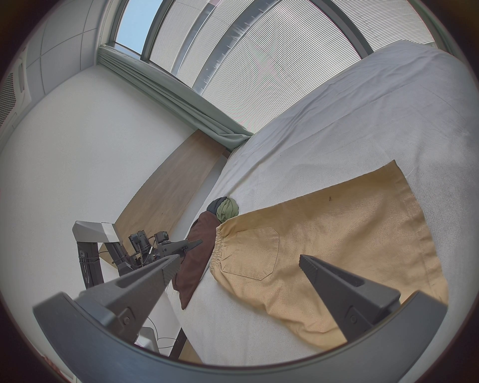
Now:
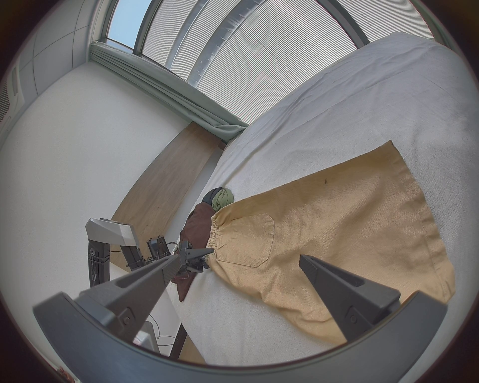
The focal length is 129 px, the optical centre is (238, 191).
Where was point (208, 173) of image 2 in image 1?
[212, 181]
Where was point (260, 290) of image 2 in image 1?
[264, 302]
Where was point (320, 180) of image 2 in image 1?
[325, 198]
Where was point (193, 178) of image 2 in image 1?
[198, 185]
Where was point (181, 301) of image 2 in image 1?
[183, 308]
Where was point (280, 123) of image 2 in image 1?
[285, 134]
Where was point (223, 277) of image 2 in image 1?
[228, 288]
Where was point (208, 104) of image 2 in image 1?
[214, 113]
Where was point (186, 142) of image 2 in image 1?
[191, 150]
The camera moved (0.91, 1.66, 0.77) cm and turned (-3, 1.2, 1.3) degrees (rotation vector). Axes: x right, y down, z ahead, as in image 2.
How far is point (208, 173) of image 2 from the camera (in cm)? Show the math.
Match in image 1: (212, 181)
Lens distortion: small
Without the rotation = (212, 181) rotated by (3, -1.2, -1.3) degrees = (209, 175)
Disparity in y = 175 - 173 = 2 px, too small to triangulate
Depth by eye ≈ 122.2 cm
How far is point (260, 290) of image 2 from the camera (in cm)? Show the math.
Match in image 1: (264, 302)
Lens distortion: too large to triangulate
Depth by eye ≈ 18.1 cm
